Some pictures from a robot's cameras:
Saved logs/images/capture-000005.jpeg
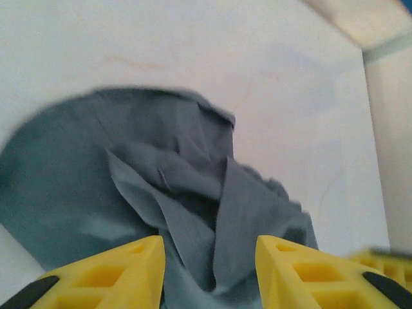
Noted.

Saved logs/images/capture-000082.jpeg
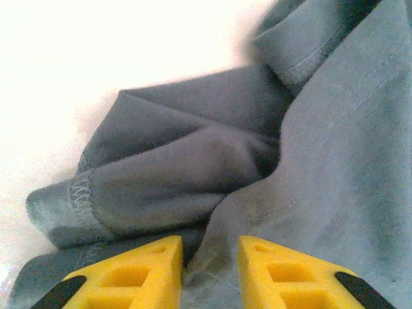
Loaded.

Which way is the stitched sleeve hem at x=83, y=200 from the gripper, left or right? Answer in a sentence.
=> I'm going with left.
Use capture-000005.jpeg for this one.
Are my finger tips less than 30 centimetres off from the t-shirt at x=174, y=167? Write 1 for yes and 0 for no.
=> 1
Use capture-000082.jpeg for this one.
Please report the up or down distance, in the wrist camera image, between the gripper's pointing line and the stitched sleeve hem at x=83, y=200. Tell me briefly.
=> Approximately 2.3 centimetres up.
